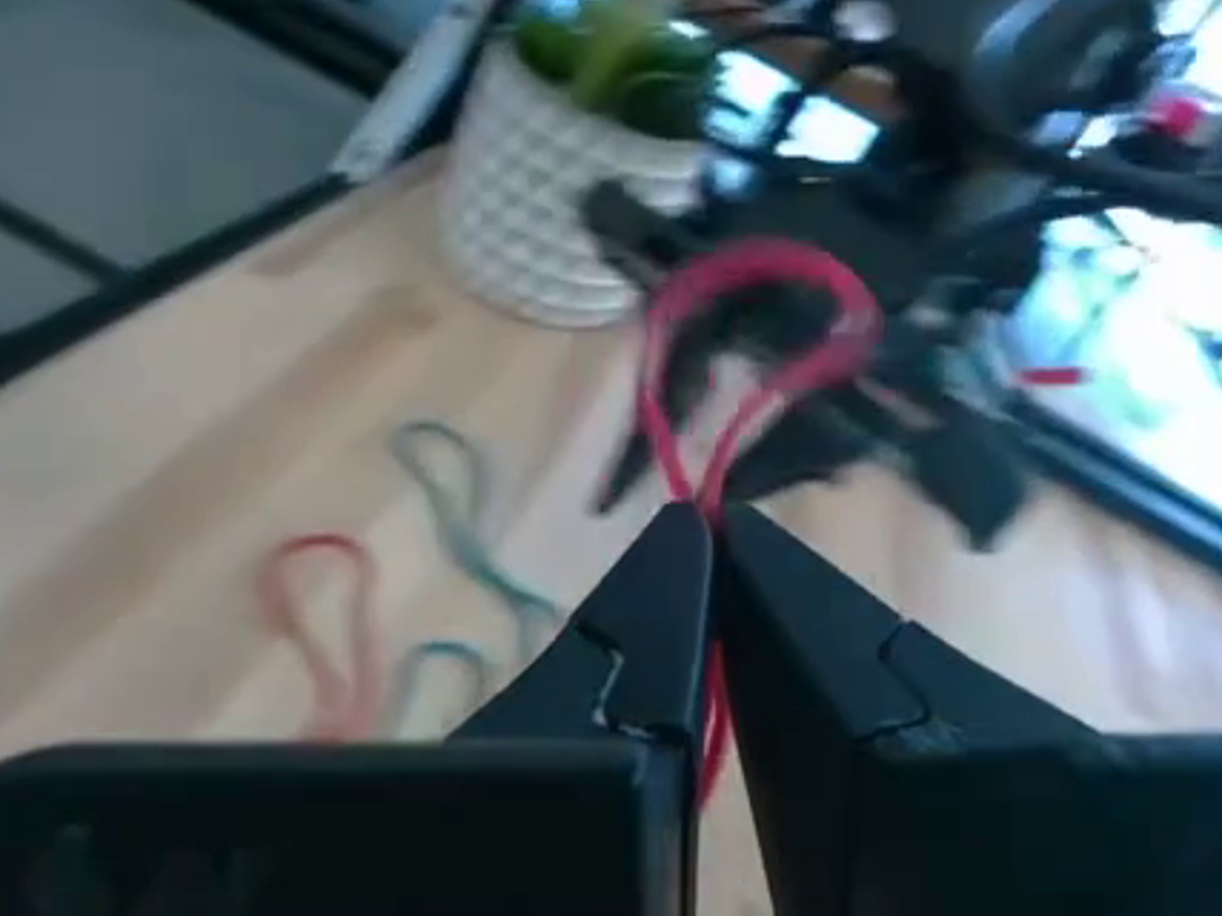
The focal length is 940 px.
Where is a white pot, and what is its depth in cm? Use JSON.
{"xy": [536, 147], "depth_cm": 47.3}
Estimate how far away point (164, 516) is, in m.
0.328
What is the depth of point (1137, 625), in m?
0.560
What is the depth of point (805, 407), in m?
0.311
